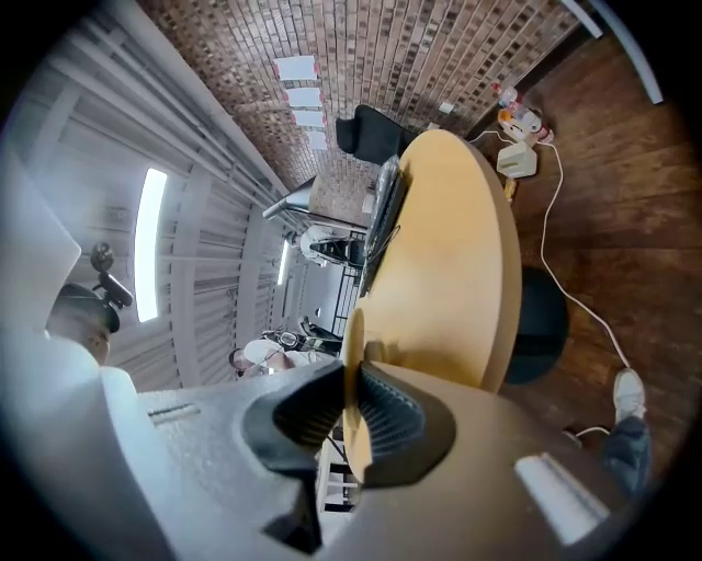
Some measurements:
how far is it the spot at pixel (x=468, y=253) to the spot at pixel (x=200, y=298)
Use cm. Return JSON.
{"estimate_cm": 315}
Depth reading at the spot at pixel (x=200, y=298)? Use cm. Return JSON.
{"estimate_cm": 203}
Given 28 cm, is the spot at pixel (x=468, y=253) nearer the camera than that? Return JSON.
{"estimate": true}
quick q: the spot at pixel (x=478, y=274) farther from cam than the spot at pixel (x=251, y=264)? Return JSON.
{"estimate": false}
